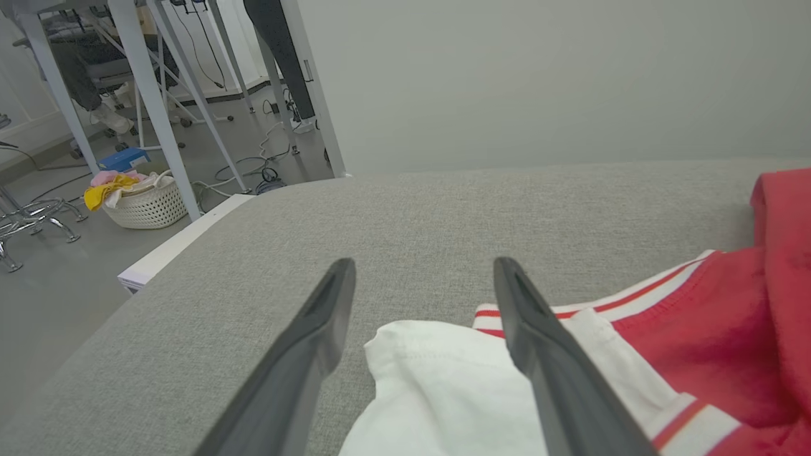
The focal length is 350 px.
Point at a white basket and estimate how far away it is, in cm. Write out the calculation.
Position in the image: (150, 208)
Edges: (137, 193), (155, 228)
Size in pixels = √((155 - 137)² + (228 - 193)²) = 39 px
Actual size ≈ 12.8 cm
Distance = focal length × actual size / size in pixels = 350 × 12.8 / 39 = 114.9 cm
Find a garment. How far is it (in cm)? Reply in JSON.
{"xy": [271, 22], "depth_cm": 114.8}
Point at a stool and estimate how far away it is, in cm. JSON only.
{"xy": [26, 217], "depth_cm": 119.7}
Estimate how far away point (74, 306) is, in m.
0.92
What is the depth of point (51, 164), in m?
2.16
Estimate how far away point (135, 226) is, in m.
1.18
